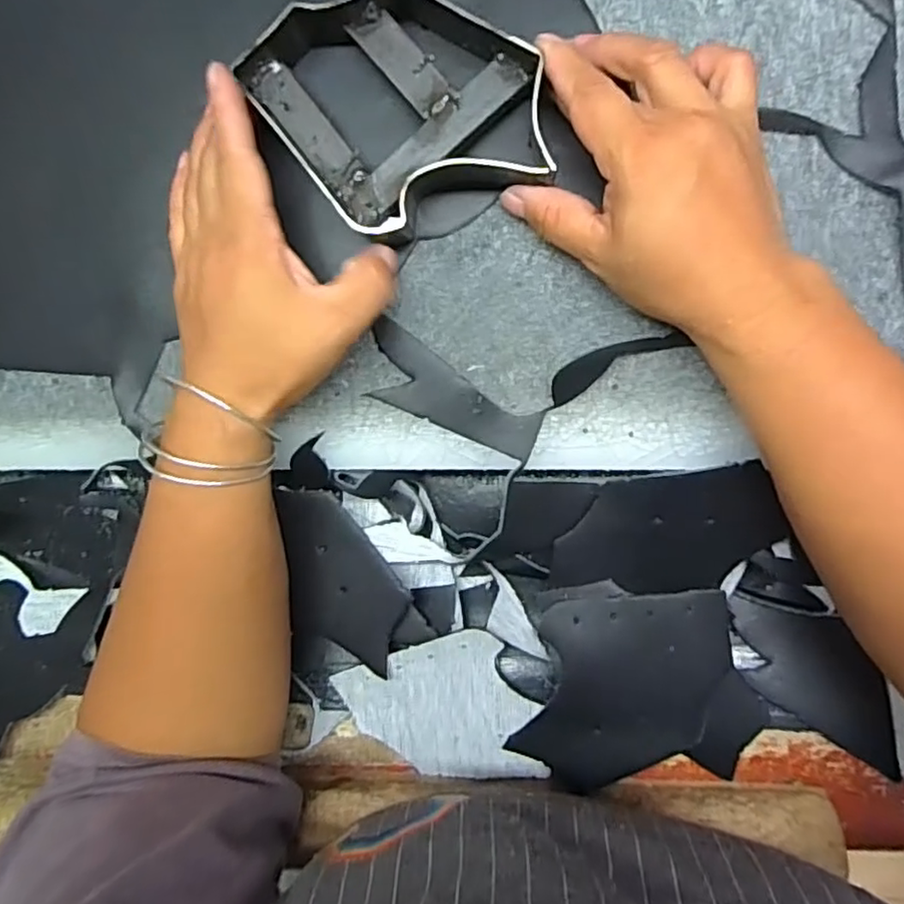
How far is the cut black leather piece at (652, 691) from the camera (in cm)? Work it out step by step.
Endpoints: (510, 736), (755, 736)
Physical size ≈ 13.5 cm
Size in pixels = 755 − 510 = 245 px
Focal length ≈ 630 px
Distance from the camera = focal length × physical size / size in pixels = 630 × 13.5 / 245 = 34.7 cm
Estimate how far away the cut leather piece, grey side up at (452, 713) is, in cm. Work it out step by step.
Endpoints: (345, 704), (539, 704)
Physical size ≈ 11.1 cm
Size in pixels = 539 − 345 = 194 px
Distance from the camera = focal length × physical size / size in pixels = 630 × 11.1 / 194 = 36.0 cm
